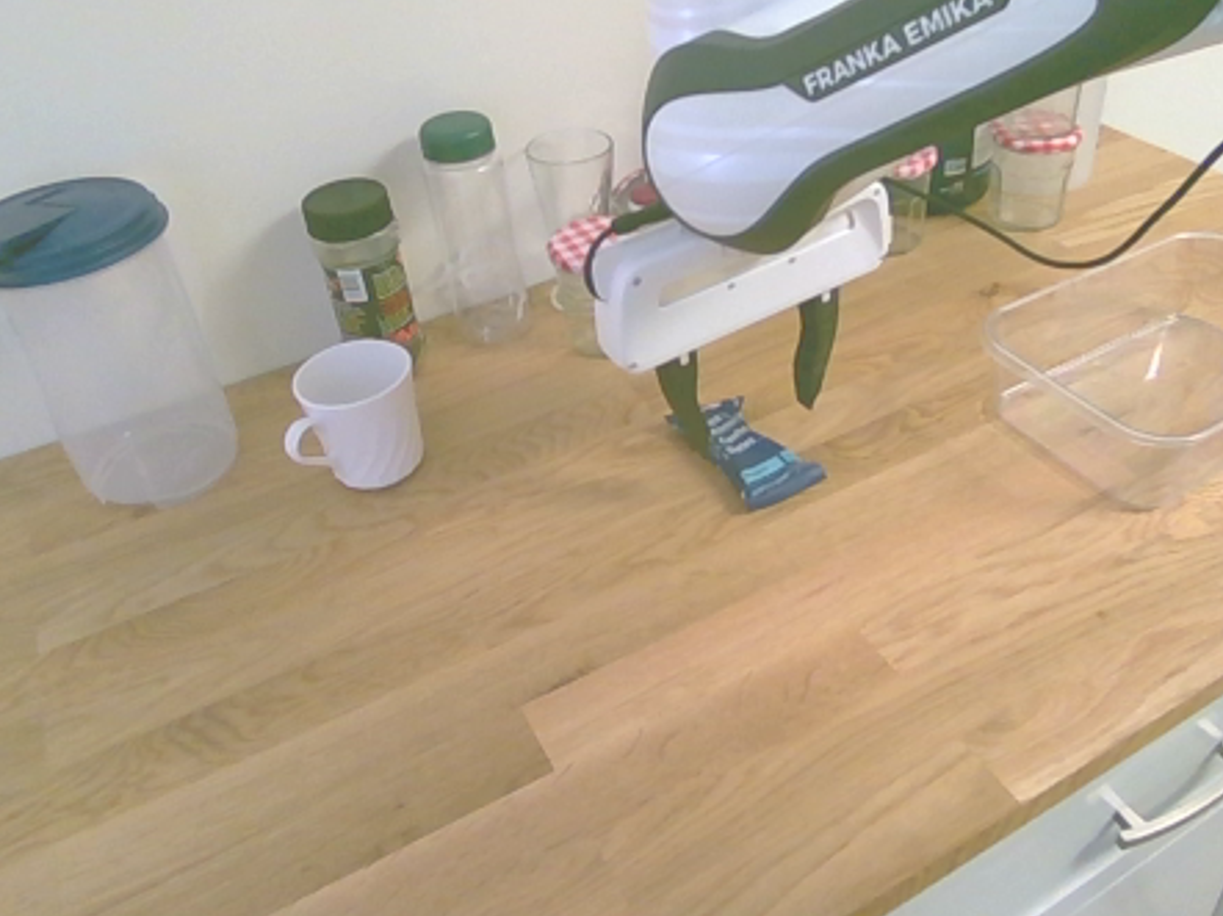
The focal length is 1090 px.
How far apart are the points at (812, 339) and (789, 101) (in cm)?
31.2
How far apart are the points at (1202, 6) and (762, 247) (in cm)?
20.0
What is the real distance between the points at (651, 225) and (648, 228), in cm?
0.2
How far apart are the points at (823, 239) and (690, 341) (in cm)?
10.5
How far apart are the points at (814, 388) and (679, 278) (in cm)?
16.5
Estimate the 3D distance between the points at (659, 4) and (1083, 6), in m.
0.26
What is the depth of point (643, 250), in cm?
61.6
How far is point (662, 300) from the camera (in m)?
0.64
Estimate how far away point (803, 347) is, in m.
0.74
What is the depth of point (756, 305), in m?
0.68
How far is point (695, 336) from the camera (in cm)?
66.3
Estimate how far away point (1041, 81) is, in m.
0.37
